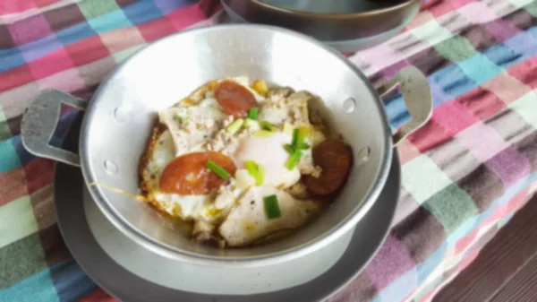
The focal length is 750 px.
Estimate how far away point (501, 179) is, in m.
0.427
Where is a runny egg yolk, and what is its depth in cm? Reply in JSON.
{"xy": [268, 158], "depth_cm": 40.1}
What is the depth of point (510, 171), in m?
0.432
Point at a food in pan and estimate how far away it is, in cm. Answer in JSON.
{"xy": [243, 161], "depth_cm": 40.4}
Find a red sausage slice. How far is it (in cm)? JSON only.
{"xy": [194, 173], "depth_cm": 39.1}
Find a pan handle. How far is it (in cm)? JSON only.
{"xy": [46, 125], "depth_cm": 37.0}
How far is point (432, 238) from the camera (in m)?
0.402
